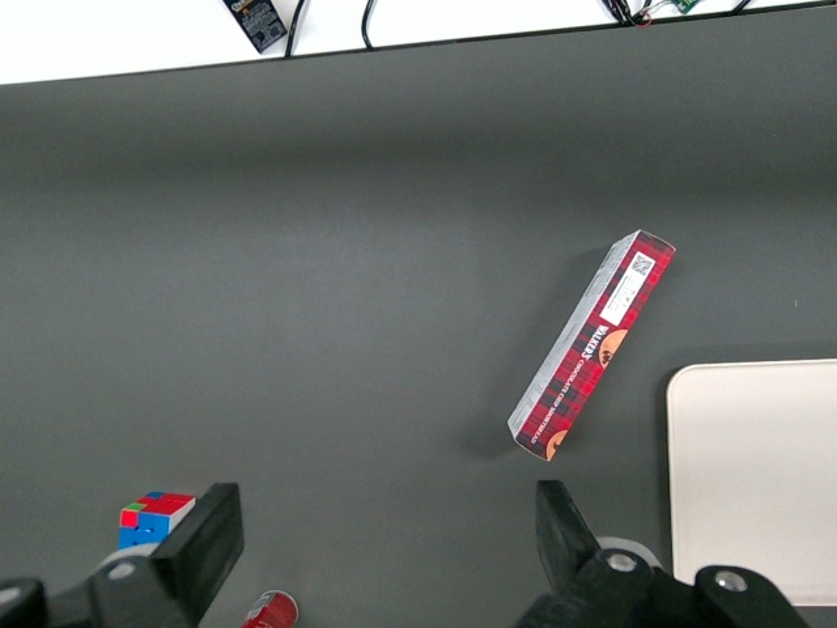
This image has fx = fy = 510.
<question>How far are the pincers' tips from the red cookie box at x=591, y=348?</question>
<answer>roughly 36.4 centimetres</answer>
